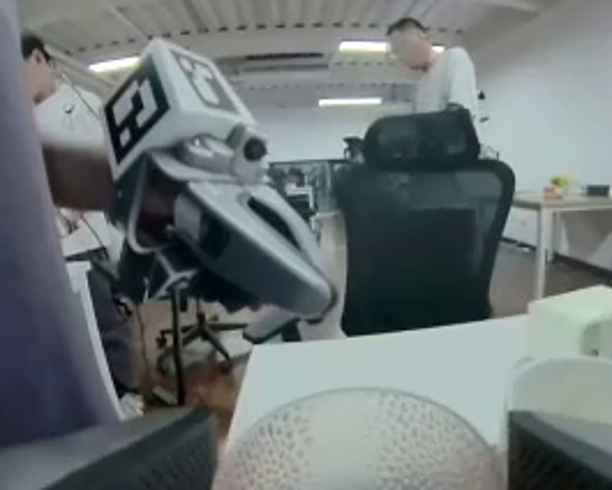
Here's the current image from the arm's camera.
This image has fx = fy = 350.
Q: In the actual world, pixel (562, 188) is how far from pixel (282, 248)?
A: I get 3.258 meters.
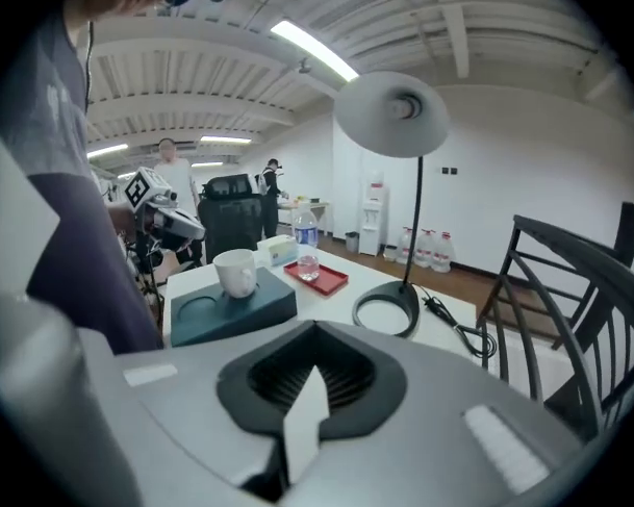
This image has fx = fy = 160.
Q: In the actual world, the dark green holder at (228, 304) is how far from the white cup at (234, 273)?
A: I get 0.067 meters.
